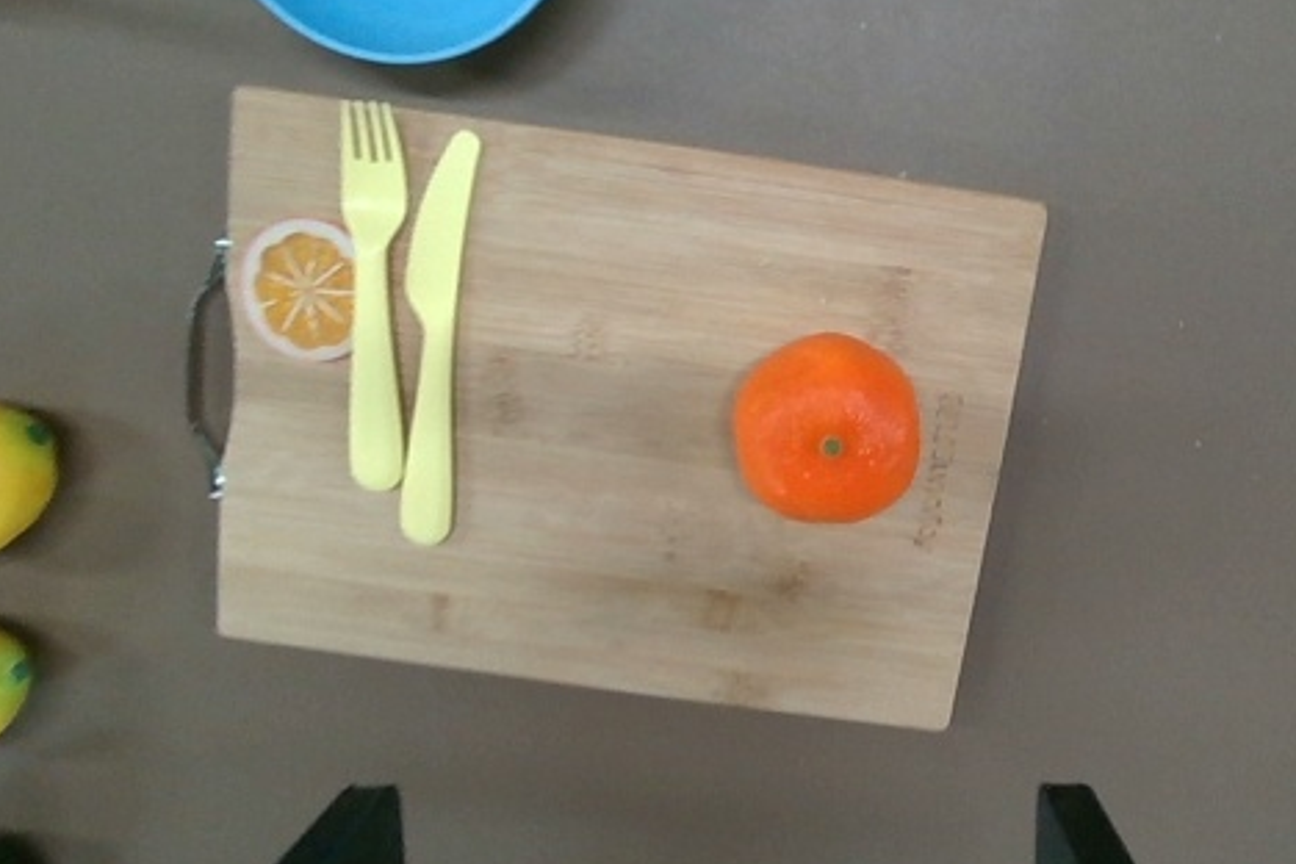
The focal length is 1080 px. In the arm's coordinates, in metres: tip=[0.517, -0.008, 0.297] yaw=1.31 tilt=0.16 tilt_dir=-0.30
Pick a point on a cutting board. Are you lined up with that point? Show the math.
Cutting board: at (610, 558)
Where the gripper would land: (764, 411)
Gap right in the picture: about -0.071 m
Gap up in the picture: about -0.077 m
Picture right, in the arm's axes = (cos(yaw), sin(yaw)) = (cos(1.31), sin(1.31)) = (0.258, 0.966)
Picture up, in the arm's axes = (-sin(yaw), cos(yaw)) = (-0.966, 0.258)
Move = gap right * picture right + gap up * picture up = -0.071 * (0.258, 0.966) + (-0.077) * (-0.966, 0.258) = (0.056, -0.088) m
Target = tip + move = (0.517, -0.008) + (0.056, -0.088) = (0.573, -0.096) m
Distance to move = sqrt(0.056^2 + (-0.088)^2) = 0.104 m
Lined up (within 0.02 m)? 0.104 >= 0.02, so no
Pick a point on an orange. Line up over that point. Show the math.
Orange: at (826, 425)
Where the gripper would land: (764, 411)
Gap right in the picture: about 0.023 m
Gap up in the picture: about -0.003 m
Picture right, in the arm's axes = (cos(yaw), sin(yaw)) = (cos(1.31), sin(1.31)) = (0.258, 0.966)
Picture up, in the arm's axes = (-sin(yaw), cos(yaw)) = (-0.966, 0.258)
Move = gap right * picture right + gap up * picture up = 0.023 * (0.258, 0.966) + (-0.003) * (-0.966, 0.258) = (0.009, 0.021) m
Target = tip + move = (0.517, -0.008) + (0.009, 0.021) = (0.526, 0.013) m
Distance to move = sqrt(0.009^2 + 0.021^2) = 0.023 m
Lined up to begin with (within 0.02 m)? 0.023 >= 0.02, so no
